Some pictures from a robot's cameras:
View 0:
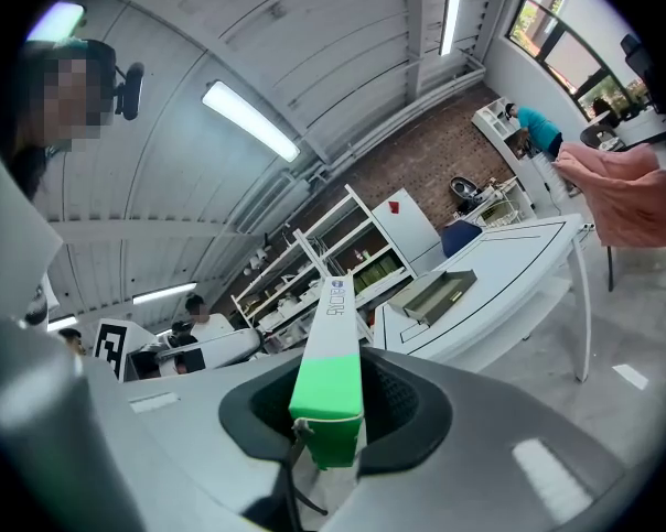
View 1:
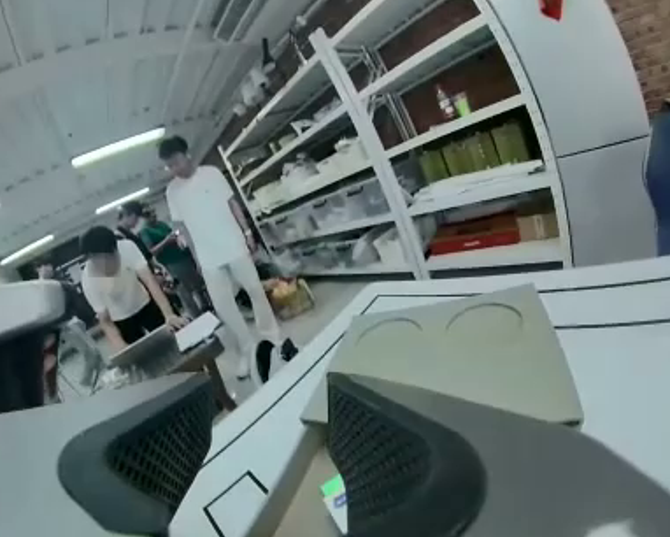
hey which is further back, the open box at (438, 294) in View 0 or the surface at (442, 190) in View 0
the surface at (442, 190) in View 0
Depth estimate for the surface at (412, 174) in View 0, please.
2.48 meters
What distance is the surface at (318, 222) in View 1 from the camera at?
2.58 meters
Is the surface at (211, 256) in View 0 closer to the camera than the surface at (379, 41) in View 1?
no
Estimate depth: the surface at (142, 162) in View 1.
3.93 meters
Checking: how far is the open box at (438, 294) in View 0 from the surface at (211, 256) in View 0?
3.92 meters
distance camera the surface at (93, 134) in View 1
2.22 meters
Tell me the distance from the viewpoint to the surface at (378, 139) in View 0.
2.40 meters
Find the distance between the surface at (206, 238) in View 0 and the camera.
2.54 meters
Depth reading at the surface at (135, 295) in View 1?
1.33 meters
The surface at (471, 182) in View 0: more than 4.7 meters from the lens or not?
no
